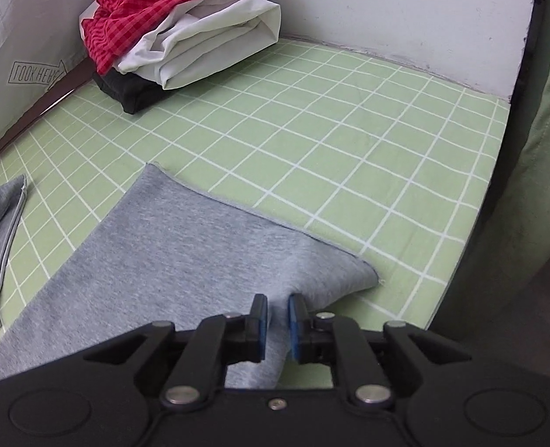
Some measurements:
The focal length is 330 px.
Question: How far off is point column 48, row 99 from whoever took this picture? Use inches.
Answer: The camera is 19.0 in from point column 48, row 99.

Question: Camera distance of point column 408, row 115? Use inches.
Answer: 12.2 in.

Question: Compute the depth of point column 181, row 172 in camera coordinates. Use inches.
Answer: 11.9 in or so.

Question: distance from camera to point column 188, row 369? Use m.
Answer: Maybe 0.064 m.

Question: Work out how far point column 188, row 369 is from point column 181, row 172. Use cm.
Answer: About 26.2 cm apart.

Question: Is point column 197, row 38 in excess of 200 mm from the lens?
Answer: yes

